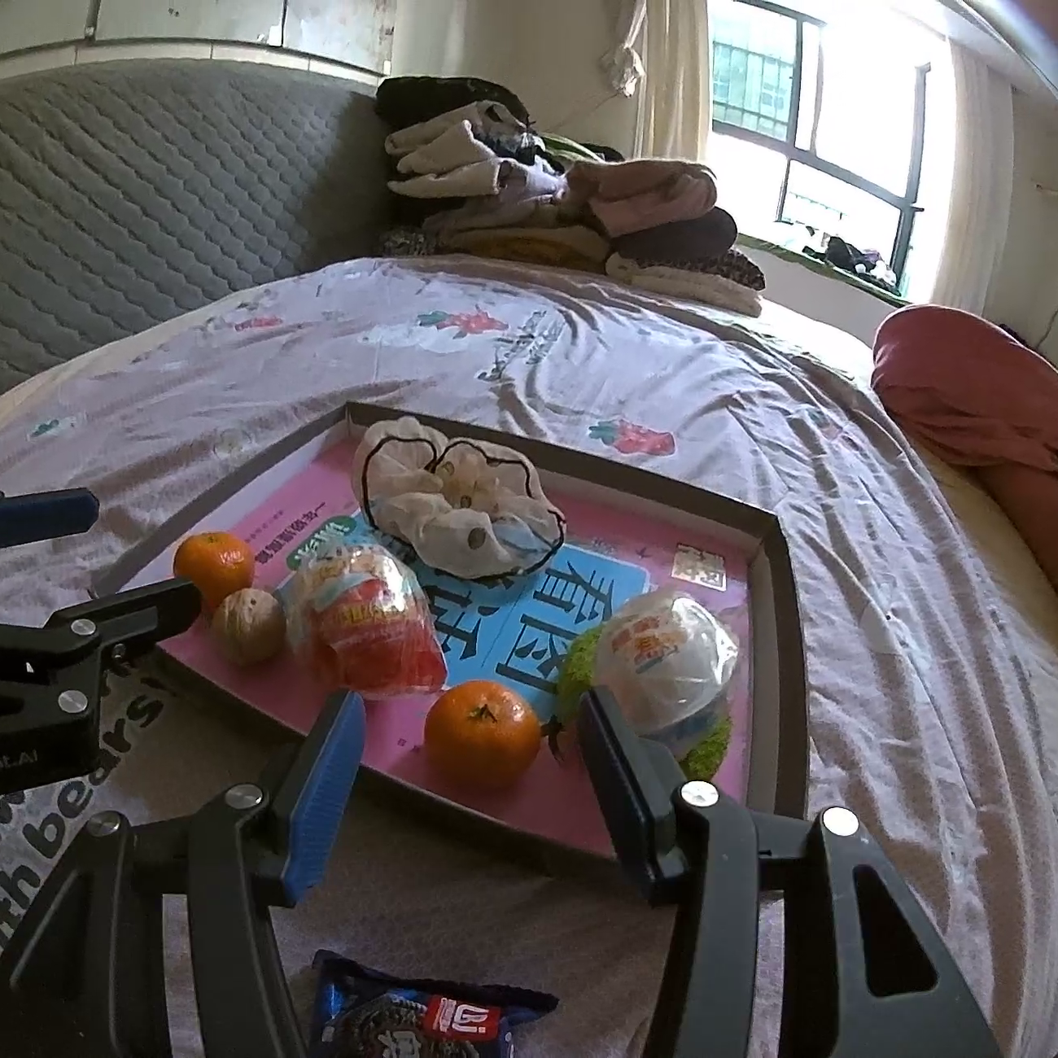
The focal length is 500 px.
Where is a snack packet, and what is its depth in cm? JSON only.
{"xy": [360, 626], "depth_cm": 16.3}
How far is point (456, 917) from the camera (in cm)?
13.1
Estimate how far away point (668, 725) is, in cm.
12.4
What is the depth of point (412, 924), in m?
0.128
